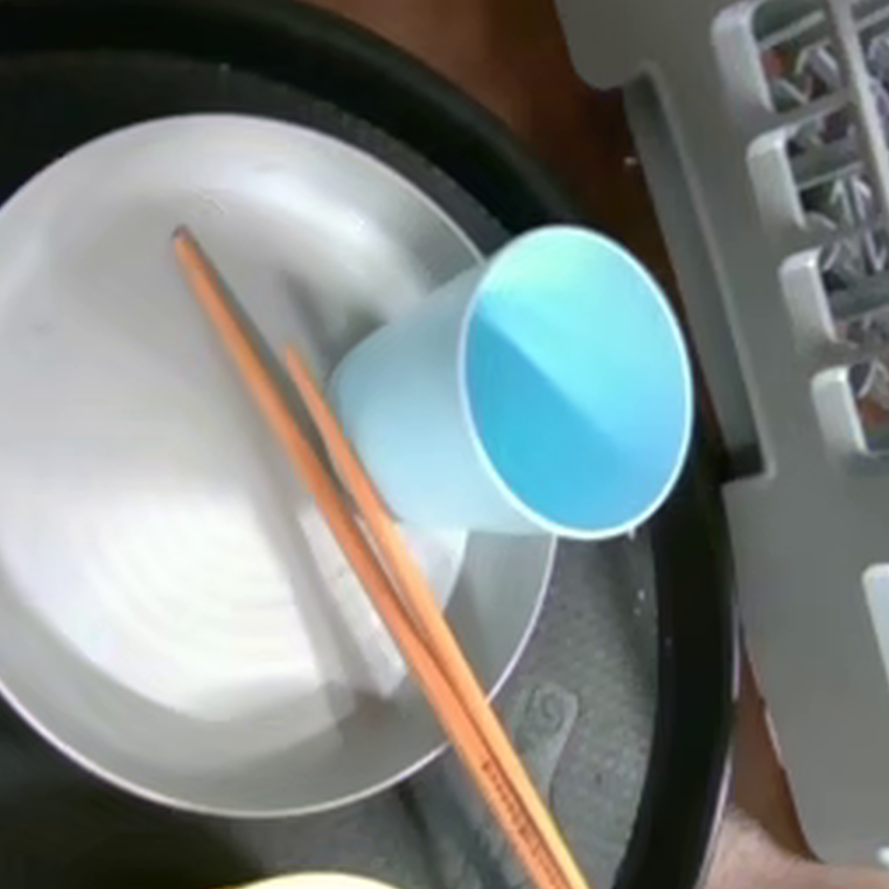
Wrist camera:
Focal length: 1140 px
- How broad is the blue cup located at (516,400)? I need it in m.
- 0.09 m.
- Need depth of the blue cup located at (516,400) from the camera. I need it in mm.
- 309 mm.
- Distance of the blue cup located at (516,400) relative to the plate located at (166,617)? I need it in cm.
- 11 cm.
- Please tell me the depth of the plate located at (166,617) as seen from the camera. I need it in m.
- 0.30 m.
